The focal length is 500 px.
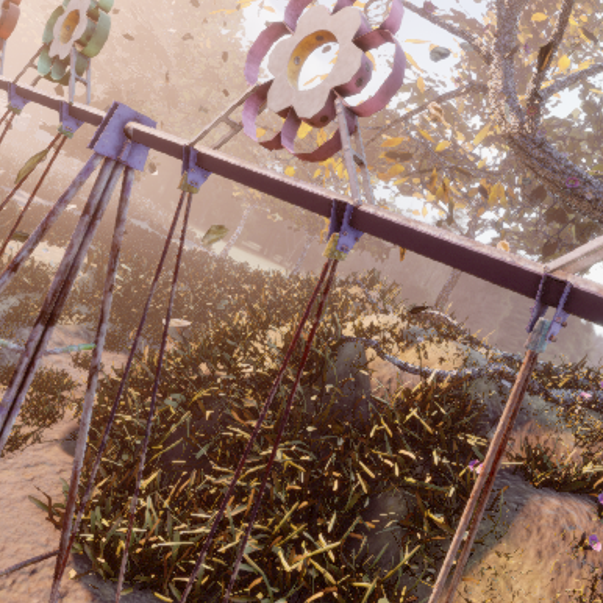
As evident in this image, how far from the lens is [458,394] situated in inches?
468

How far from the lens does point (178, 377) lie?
11.7m

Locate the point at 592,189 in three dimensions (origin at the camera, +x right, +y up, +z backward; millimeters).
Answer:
(7673, 2937, -12234)

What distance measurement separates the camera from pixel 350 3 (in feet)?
9.48

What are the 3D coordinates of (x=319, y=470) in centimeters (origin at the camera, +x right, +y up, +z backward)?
(39, -307, -934)

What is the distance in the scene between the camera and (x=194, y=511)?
9.34 m

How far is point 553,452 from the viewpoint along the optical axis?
1015cm

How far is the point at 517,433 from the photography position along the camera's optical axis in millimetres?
11397

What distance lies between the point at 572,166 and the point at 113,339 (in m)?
15.0

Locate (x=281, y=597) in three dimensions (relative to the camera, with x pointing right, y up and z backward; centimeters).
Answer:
(-25, -470, -832)

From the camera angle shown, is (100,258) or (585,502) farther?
(100,258)

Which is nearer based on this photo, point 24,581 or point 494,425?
point 24,581

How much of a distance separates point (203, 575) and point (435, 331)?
9400 mm

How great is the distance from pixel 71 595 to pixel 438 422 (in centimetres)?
701

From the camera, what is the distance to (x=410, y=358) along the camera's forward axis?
14.2 metres

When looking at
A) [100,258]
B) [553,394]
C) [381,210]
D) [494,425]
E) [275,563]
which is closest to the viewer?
[381,210]

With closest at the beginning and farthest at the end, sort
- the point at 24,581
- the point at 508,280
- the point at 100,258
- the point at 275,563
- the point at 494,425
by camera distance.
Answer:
the point at 508,280
the point at 24,581
the point at 275,563
the point at 494,425
the point at 100,258

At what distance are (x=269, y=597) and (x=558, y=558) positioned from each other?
4836 millimetres

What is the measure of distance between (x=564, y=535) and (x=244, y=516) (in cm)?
563

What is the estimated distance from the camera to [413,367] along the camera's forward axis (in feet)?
38.8

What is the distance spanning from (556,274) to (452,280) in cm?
4104

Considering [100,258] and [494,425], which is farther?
[100,258]

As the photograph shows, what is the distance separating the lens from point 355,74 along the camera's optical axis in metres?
2.64
